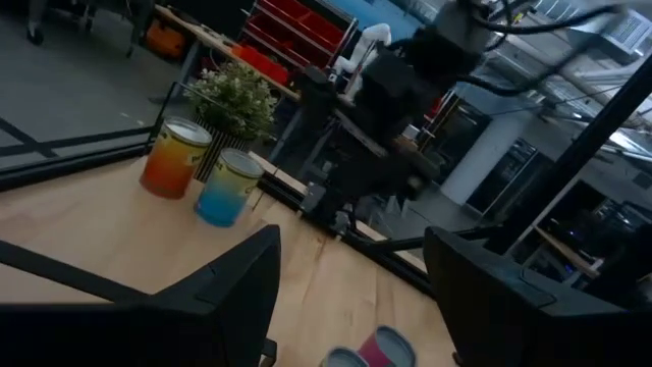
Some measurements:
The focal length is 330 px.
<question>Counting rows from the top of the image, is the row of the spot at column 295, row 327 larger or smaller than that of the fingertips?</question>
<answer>larger</answer>
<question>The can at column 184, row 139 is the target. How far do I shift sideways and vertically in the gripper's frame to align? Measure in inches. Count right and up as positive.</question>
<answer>[-8.0, -1.4]</answer>
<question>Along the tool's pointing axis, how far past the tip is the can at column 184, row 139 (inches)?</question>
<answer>13.4</answer>
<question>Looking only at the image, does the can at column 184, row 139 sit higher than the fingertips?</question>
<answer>yes</answer>
